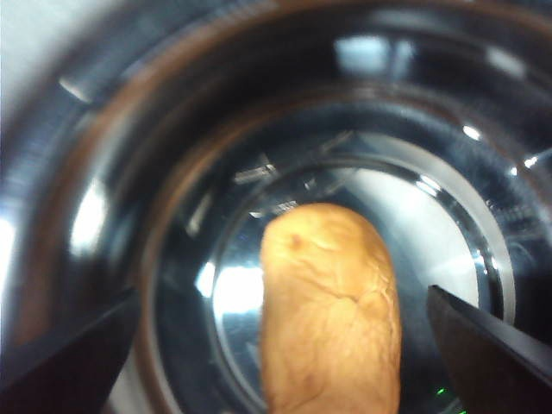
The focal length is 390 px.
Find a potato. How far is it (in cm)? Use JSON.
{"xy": [330, 331], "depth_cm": 12.1}
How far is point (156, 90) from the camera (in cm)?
14.2
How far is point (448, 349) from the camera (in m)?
0.10
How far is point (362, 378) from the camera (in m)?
0.12
